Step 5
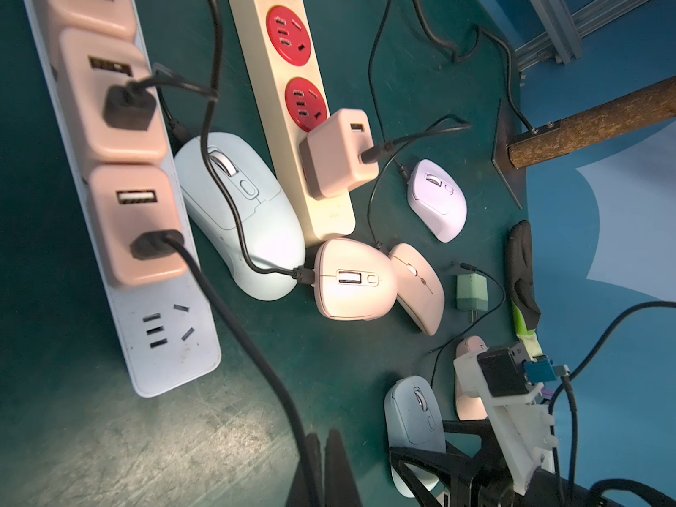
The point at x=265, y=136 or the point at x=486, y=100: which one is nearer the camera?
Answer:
The point at x=265, y=136
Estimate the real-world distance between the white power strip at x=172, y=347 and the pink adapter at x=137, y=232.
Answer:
Approximately 2.7in
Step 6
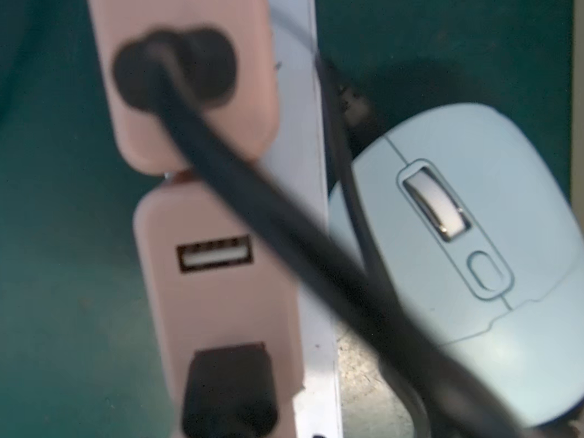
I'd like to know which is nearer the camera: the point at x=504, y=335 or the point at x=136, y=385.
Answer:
The point at x=504, y=335
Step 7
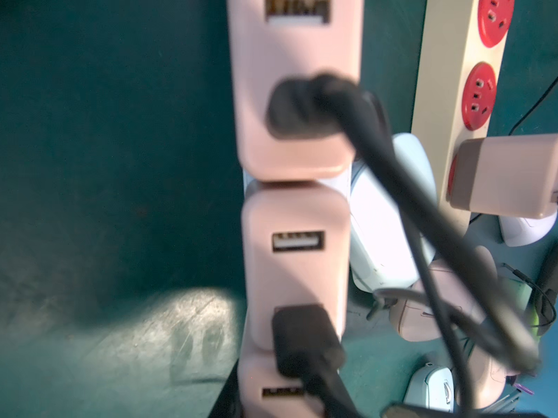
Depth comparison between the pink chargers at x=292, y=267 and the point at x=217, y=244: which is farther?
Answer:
The point at x=217, y=244
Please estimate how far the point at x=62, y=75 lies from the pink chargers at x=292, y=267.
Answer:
Approximately 3.8in
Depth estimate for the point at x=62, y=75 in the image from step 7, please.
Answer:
Approximately 3.3in
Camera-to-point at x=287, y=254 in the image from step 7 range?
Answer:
Approximately 2.4in
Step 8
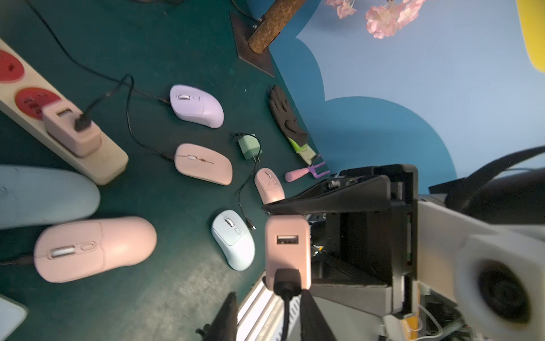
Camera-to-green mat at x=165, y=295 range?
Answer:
Approximately 10.6in
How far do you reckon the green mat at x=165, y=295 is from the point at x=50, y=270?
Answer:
Approximately 5.0in
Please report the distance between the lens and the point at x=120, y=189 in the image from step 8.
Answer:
Approximately 10.3in
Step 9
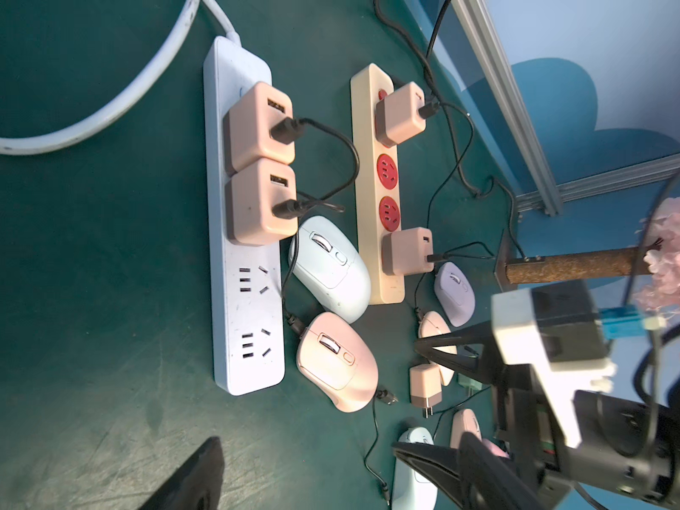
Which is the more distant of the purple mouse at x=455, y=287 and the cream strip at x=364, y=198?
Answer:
The purple mouse
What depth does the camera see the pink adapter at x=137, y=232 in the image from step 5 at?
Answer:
Approximately 3.9in
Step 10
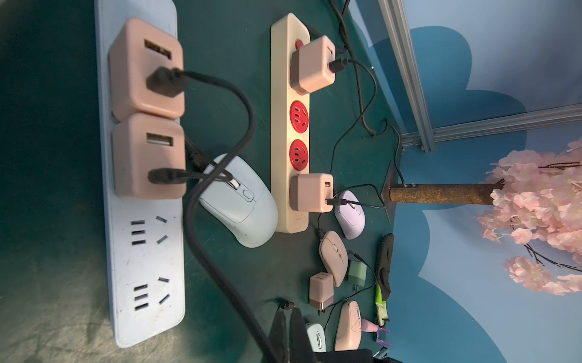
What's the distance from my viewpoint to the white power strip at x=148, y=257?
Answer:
Approximately 5.5in
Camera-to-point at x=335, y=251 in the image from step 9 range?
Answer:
Approximately 9.7in
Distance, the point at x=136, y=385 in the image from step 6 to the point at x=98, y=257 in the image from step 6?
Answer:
Approximately 2.1in
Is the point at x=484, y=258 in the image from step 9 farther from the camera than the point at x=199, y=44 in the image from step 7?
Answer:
Yes
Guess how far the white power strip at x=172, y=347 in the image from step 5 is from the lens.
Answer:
Approximately 5.5in
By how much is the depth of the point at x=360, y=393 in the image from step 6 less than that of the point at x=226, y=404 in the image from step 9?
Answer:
1.9in
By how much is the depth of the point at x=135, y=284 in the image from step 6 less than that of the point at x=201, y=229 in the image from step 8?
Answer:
7.6in
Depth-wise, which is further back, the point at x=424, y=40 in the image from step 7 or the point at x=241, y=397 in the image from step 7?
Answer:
The point at x=424, y=40 in the image from step 7
